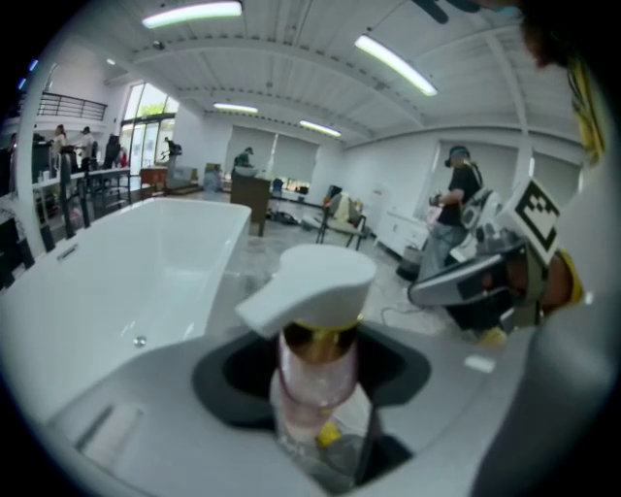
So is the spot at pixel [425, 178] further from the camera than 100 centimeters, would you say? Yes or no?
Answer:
yes
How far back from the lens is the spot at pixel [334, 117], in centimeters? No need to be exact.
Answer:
315 centimeters
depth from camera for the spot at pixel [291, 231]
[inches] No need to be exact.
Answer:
94 inches
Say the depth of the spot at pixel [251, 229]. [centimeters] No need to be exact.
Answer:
205 centimeters
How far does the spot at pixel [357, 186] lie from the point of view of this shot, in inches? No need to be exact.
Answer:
171 inches
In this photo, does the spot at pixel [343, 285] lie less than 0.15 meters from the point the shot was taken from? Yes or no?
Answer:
yes
